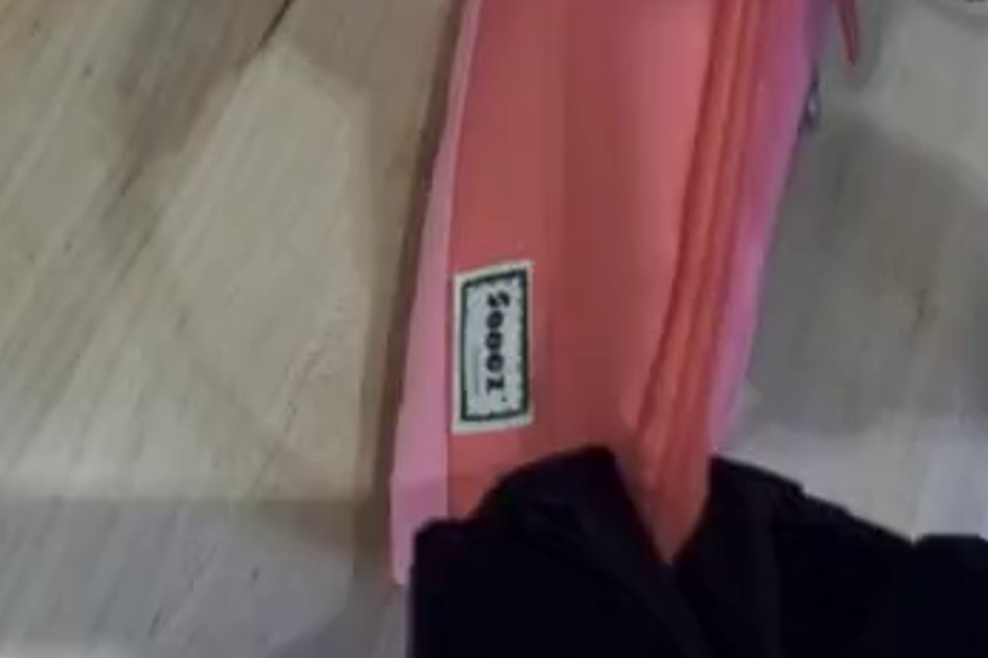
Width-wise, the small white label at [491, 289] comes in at 0.016 metres.
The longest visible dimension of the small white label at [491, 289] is 0.034 metres.
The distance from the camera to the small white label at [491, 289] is 0.219 metres.
